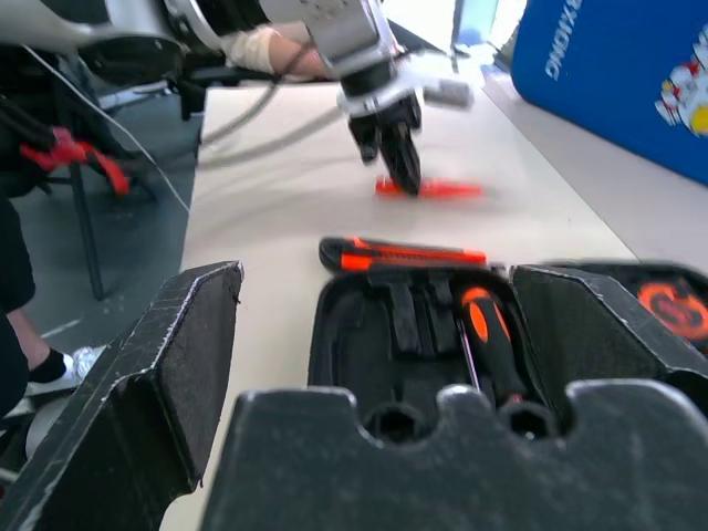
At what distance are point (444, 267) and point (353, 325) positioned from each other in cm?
8.0

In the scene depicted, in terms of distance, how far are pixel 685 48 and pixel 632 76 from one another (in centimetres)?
5.2

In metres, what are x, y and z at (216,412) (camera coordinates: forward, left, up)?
(0.080, 0.024, -0.027)

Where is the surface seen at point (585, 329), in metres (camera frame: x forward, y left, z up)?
(0.073, -0.039, -0.010)

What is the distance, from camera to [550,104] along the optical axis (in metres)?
0.565

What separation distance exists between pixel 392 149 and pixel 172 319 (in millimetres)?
346

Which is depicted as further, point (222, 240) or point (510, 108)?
point (510, 108)

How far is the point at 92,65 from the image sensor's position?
303 mm

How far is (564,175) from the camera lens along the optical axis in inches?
18.34

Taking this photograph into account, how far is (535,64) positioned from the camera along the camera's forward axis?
0.564m

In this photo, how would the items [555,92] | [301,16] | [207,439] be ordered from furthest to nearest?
[555,92]
[301,16]
[207,439]

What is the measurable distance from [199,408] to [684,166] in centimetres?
55.3

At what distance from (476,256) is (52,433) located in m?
0.334

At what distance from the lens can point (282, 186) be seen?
0.444 meters

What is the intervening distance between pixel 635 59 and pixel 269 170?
15.91 inches

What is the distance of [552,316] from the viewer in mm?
85

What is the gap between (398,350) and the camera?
0.283m

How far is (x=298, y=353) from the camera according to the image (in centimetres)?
30.1

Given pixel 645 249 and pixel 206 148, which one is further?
pixel 206 148

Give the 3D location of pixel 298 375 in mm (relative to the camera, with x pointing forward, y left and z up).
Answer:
(288, 34, -72)

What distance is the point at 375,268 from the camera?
32.1cm

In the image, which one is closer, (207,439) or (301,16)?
(207,439)

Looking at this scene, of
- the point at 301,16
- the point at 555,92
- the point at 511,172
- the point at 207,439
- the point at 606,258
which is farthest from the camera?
the point at 555,92
